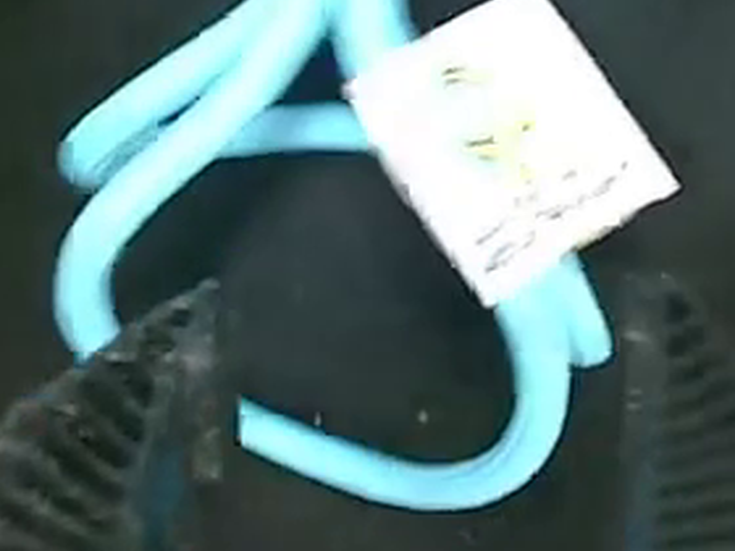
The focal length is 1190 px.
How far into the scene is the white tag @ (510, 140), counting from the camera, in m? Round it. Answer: 0.15 m.
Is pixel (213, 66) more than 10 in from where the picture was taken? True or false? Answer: False.
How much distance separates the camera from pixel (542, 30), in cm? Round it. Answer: 15 cm.
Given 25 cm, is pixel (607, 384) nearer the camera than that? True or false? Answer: True.
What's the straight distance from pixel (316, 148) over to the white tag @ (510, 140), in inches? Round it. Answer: 1 in.
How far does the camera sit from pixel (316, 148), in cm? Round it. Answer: 16 cm.
